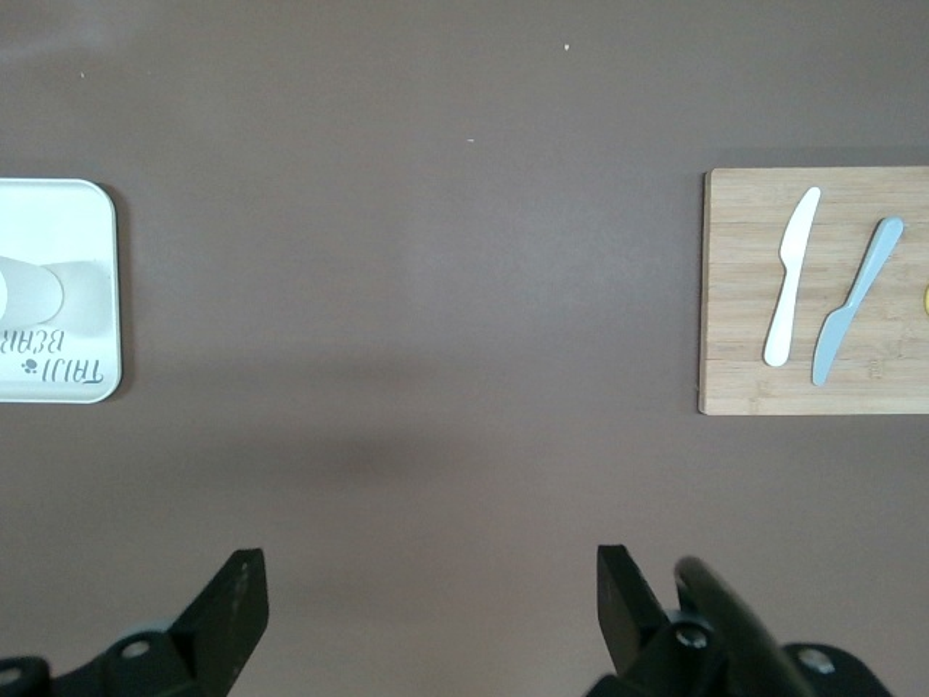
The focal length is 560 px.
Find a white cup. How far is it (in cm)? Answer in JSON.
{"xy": [31, 289], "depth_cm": 51.4}
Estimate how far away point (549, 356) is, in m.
0.560
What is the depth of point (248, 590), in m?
0.138
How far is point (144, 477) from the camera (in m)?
0.577
